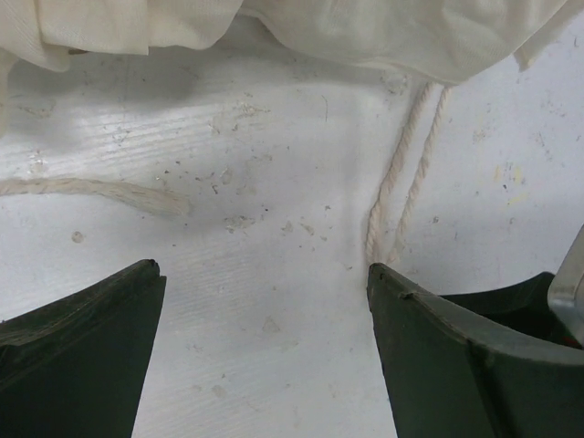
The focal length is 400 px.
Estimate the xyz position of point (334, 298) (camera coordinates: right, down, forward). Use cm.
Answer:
(3.2, 6.1, 30.1)

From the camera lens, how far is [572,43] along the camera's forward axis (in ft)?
1.10

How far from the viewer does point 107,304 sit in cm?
9.9

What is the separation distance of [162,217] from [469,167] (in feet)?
0.79

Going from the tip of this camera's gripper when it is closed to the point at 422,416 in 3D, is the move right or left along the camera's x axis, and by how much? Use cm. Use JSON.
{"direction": "right", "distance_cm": 4.2}

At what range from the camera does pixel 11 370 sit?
64 mm

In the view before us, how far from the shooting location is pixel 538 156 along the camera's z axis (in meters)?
0.34

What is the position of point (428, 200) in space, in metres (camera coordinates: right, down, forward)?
(0.107, -0.015, 0.314)

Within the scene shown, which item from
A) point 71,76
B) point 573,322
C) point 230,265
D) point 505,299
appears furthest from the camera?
point 230,265

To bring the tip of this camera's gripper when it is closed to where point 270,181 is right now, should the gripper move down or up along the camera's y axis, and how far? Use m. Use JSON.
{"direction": "up", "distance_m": 0.045}

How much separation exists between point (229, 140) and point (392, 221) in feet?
0.45

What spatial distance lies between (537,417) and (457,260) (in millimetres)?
295

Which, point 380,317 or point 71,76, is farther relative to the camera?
point 71,76

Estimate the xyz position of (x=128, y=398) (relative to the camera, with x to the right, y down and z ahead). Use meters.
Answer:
(-0.048, 0.053, 0.113)

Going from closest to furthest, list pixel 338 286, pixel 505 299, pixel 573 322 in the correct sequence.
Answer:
pixel 573 322 → pixel 505 299 → pixel 338 286

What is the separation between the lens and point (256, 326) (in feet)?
0.93

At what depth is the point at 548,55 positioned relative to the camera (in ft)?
1.08

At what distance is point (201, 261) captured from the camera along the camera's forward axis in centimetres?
26.4

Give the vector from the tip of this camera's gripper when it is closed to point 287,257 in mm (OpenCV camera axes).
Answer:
(8, 9, 135)

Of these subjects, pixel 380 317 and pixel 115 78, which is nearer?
pixel 380 317

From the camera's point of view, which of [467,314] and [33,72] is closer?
[467,314]

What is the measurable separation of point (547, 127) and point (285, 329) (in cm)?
27.8

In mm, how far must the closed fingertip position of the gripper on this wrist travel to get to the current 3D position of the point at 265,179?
130

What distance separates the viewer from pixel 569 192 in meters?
0.36

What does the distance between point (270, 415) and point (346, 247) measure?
0.461 ft

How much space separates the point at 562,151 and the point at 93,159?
1.229 feet

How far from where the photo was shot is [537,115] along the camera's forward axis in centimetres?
33.6
